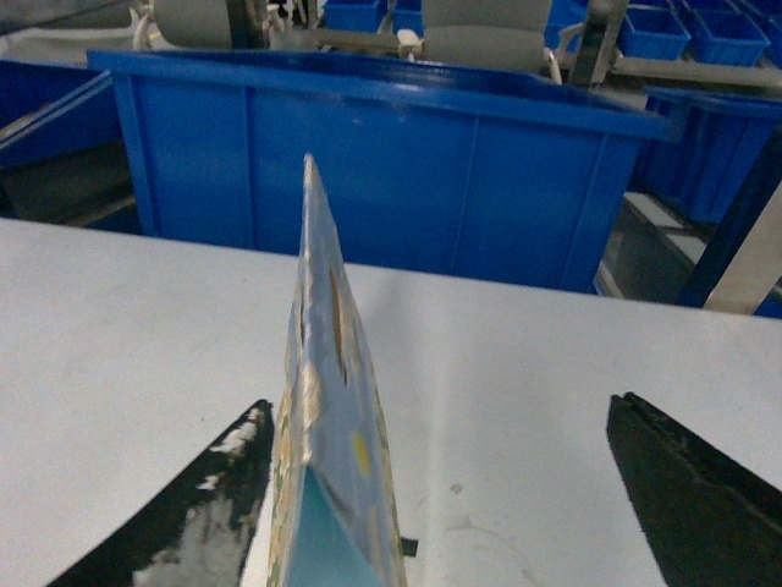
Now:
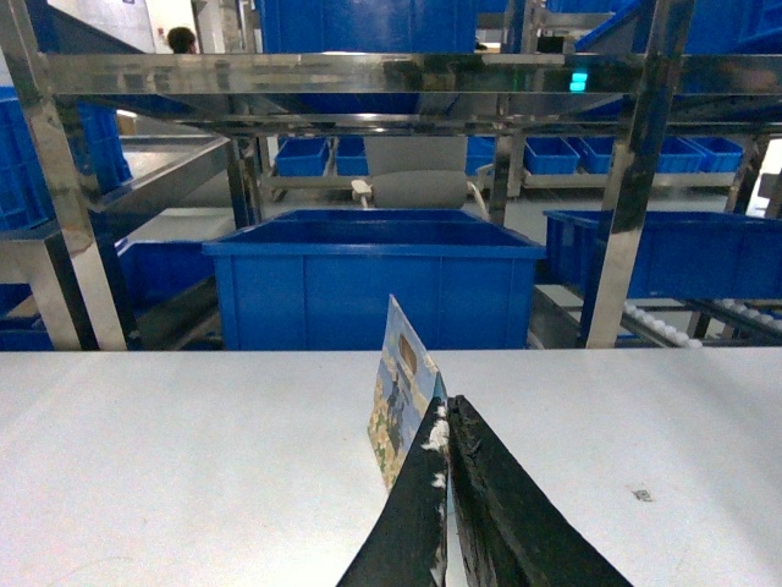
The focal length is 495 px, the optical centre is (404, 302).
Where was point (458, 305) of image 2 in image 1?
[496, 204]
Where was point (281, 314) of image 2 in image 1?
[214, 184]
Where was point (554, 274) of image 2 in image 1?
[642, 179]
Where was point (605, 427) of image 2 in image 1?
hidden
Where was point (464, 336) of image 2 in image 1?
[498, 256]
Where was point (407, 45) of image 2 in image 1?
out of view
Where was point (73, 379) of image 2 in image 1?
out of view
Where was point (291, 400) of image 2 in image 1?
[175, 334]
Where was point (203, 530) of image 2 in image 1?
out of view
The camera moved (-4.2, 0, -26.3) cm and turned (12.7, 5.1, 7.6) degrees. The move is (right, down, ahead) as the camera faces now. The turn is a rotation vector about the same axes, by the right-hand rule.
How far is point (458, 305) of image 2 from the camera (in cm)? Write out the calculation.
Same point in image 1: (496, 204)
Lens distortion: small
With the camera's turn undone = (496, 204) rotated by (-12.7, -5.1, -7.6) degrees = (443, 307)
Parallax in x = 443 - 458 = -15 px
Pixels from centre = 443 - 404 = 39 px
Depth = (focal length * move right - pixels from centre * move ahead) / parallax = (495 * (-4.2) - 39 * (-26.3)) / (-15) = (-2079 - (-1025.7)) / (-15) = -1053.3 / (-15) = 70.2 cm
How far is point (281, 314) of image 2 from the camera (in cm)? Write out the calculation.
Same point in image 1: (214, 184)
Lens distortion: small
With the camera's turn undone = (214, 184) rotated by (-12.7, -5.1, -7.6) degrees = (159, 323)
Parallax in x = 159 - 281 = -122 px
Pixels from centre = 159 - 404 = -245 px
Depth = (focal length * move right - pixels from centre * move ahead) / parallax = (495 * (-4.2) - (-245) * (-26.3)) / (-122) = (-2079 - 6443.5) / (-122) = -8522.5 / (-122) = 69.9 cm
